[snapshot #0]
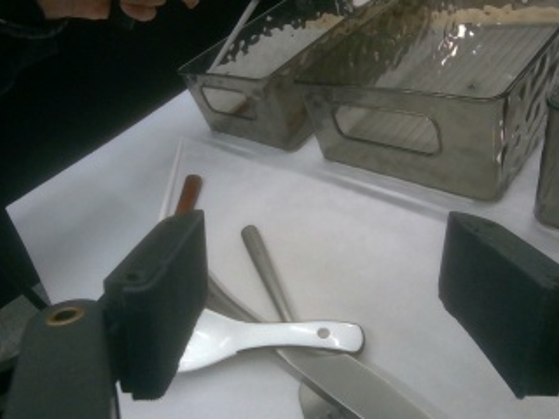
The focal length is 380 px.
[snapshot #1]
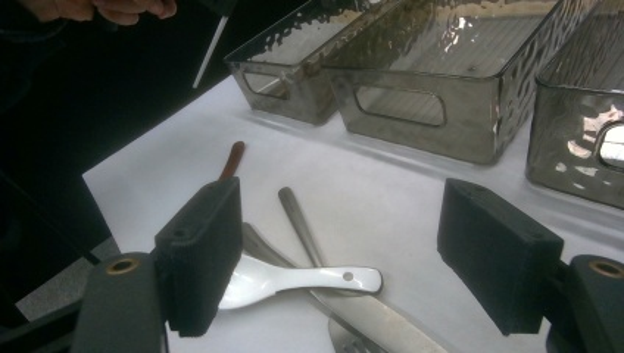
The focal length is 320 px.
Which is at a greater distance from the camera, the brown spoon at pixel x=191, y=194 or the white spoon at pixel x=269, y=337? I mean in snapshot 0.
The brown spoon.

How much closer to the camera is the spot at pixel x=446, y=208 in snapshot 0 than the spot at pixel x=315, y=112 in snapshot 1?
10.4 centimeters.

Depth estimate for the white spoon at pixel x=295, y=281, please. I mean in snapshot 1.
~20.9 centimeters.

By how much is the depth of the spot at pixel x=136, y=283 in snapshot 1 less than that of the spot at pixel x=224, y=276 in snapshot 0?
21.3 centimeters.

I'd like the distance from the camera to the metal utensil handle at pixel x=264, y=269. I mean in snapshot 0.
~26.0 centimeters.

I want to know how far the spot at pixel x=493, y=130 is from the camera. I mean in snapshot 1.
~21.9 centimeters.

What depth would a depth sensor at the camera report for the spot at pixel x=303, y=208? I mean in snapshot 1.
~27.7 centimeters.

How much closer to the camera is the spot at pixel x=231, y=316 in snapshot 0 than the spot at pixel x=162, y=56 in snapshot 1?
84.6 centimeters.

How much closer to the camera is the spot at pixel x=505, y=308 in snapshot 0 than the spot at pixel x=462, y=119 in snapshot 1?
14.5 centimeters.

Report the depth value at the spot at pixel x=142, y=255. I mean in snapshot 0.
~7.8 centimeters.

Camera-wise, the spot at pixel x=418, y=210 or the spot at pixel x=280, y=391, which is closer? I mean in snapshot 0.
The spot at pixel x=280, y=391.

